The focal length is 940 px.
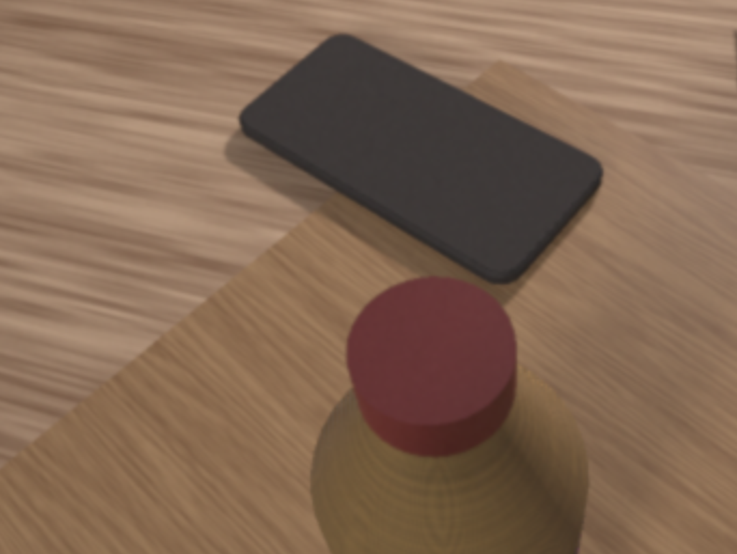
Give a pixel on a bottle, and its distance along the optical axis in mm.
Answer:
[453,496], 175 mm

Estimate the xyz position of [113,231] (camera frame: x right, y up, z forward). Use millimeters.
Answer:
(-112, 20, 419)

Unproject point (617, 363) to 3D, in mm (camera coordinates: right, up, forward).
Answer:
(93, -32, 349)

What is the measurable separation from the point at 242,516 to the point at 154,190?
16.4 cm

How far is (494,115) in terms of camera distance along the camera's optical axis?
0.418 m

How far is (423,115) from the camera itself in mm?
423

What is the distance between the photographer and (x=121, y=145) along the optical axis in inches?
17.67

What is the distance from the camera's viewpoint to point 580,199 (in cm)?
38.6

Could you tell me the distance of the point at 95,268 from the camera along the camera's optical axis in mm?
408

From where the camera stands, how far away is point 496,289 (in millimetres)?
374

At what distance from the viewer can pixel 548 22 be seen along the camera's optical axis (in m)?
0.462

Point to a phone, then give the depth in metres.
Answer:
(425, 156), 0.409 metres

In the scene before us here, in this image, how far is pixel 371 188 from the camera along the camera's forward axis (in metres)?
0.402

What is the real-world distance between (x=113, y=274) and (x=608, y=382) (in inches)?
8.25
